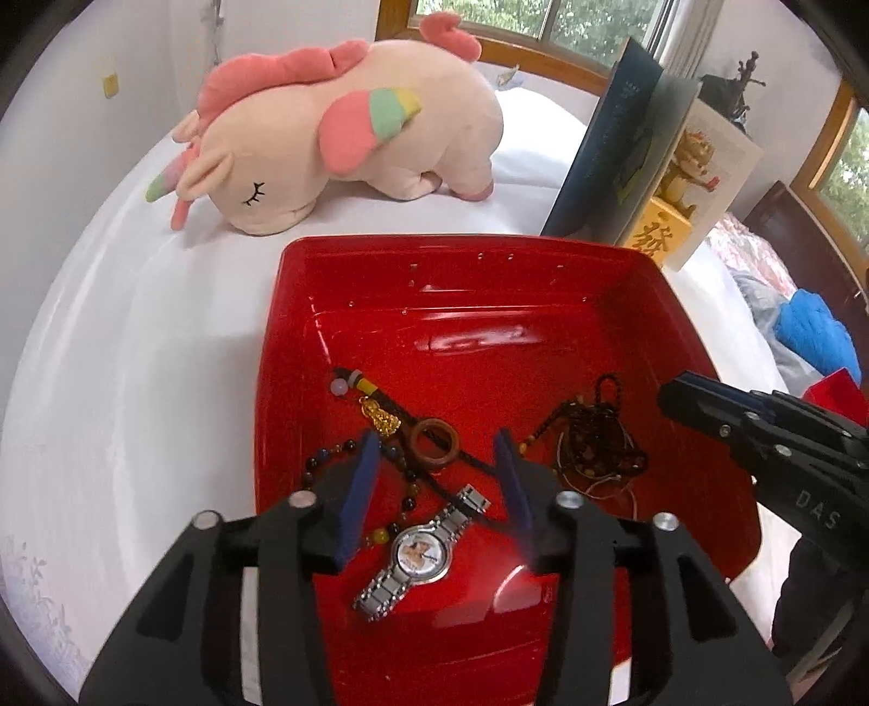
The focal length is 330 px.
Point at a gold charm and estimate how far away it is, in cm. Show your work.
Location: (384, 422)
Endpoints: (360, 405), (395, 432)
Span in pixels = √((395 − 360)² + (432 − 405)²) = 44 px
Real span ≈ 2.5 cm
Distance = focal length × real span ÷ span in pixels = 330 × 2.5 ÷ 44 = 18.8 cm
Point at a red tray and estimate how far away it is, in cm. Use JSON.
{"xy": [478, 332], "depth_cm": 23.0}
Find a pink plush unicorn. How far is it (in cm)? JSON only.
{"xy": [402, 116], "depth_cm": 18.7}
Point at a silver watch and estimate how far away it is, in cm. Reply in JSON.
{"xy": [423, 547], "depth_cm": 14.7}
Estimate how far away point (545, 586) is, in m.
0.148
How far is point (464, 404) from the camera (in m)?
0.201
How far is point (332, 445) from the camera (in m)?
0.173
